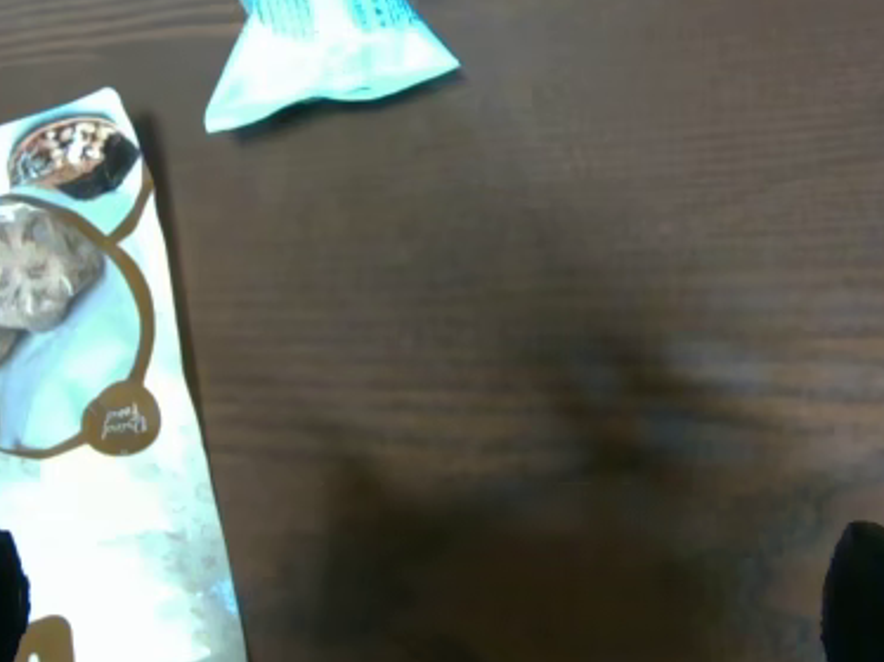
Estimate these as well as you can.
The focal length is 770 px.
forward gap from fingertips along the tool axis to the teal snack pack at x=341, y=43 = 0.20 m
the teal snack pack at x=341, y=43 left/right of gripper = left
Hand cam up/down from the gripper axis for the teal snack pack at x=341, y=43 = up
